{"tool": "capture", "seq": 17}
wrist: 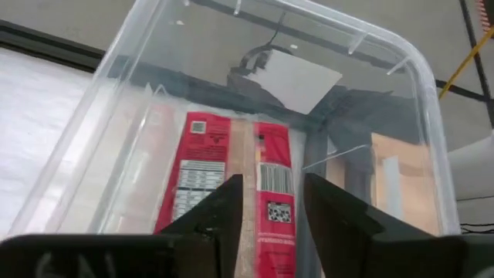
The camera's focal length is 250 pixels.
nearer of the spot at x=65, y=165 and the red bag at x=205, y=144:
spot at x=65, y=165
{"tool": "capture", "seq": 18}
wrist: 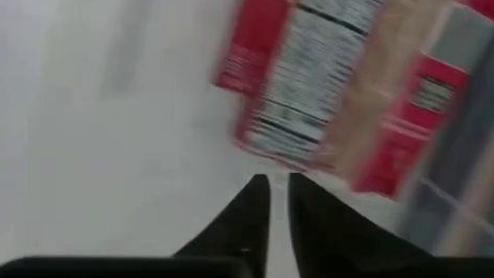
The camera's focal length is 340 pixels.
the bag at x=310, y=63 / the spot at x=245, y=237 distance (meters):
0.137
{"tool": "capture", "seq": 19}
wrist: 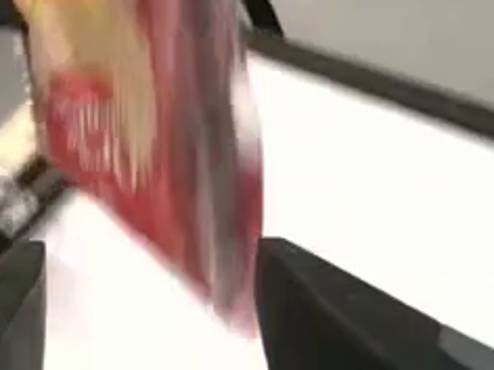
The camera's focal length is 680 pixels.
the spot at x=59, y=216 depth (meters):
0.723
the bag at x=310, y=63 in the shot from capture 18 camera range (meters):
0.183
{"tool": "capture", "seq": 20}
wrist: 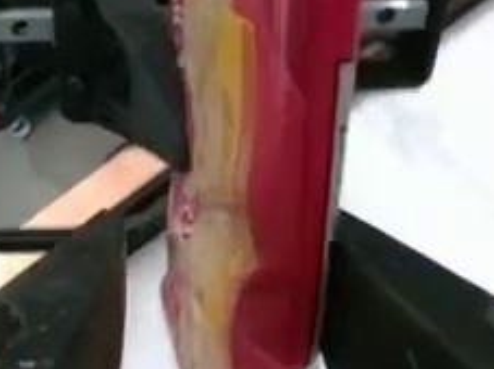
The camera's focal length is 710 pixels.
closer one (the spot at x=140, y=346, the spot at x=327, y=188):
spot at x=327, y=188
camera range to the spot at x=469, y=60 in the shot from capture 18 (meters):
0.192
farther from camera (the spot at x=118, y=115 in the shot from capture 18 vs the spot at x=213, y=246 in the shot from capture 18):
spot at x=118, y=115 in the shot from capture 18
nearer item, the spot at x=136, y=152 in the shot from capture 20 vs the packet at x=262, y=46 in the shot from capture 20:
packet at x=262, y=46 in the shot from capture 20
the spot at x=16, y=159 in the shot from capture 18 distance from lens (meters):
0.237
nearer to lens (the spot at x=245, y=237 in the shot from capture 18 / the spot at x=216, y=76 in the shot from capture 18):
spot at x=245, y=237 in the shot from capture 18
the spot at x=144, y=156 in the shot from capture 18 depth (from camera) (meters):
0.230
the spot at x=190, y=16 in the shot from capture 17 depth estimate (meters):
0.172
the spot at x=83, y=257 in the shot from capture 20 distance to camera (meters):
0.084
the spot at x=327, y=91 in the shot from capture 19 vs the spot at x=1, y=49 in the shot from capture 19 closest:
spot at x=327, y=91 in the shot from capture 19
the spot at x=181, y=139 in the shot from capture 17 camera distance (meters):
0.224
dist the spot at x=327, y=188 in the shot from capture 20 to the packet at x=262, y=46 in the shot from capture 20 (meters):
0.020
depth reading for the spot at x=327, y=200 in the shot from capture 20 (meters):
0.092
